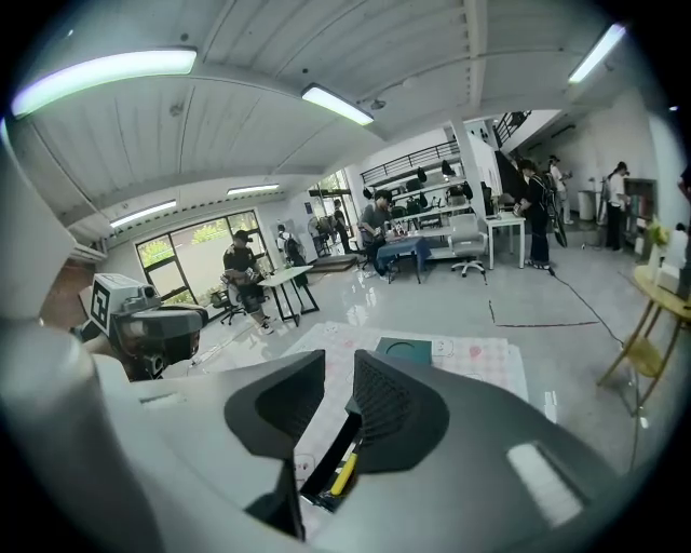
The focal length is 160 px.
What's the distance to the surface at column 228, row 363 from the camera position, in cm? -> Approx. 187.8 cm
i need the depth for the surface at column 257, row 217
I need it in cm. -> Approx. 475.2 cm
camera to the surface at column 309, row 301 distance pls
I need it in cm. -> Approx. 305.4 cm
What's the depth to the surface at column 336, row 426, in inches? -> Approx. 12.1 in
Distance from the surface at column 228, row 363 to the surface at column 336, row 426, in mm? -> Approx. 2419 mm
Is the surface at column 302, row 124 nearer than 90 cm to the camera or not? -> No
